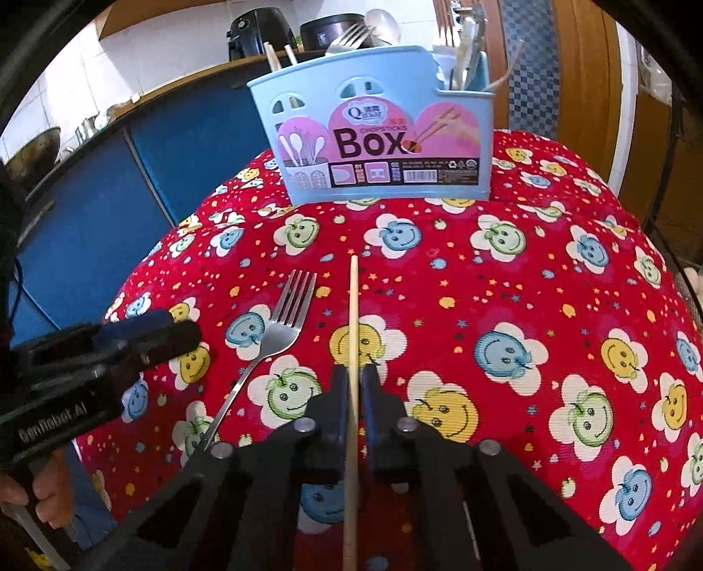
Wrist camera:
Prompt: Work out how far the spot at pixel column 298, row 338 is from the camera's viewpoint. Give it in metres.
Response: Estimated at 0.145 m.

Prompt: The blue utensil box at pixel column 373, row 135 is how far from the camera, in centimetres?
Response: Around 16.9 cm.

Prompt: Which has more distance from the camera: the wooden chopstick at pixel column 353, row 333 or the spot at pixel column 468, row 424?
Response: The wooden chopstick at pixel column 353, row 333 is deeper.

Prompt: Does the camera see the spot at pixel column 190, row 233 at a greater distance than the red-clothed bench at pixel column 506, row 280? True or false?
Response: true

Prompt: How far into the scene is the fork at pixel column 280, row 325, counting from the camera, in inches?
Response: Estimated at 6.1 in.

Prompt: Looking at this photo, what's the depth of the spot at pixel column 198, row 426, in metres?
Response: 0.120 m or so.

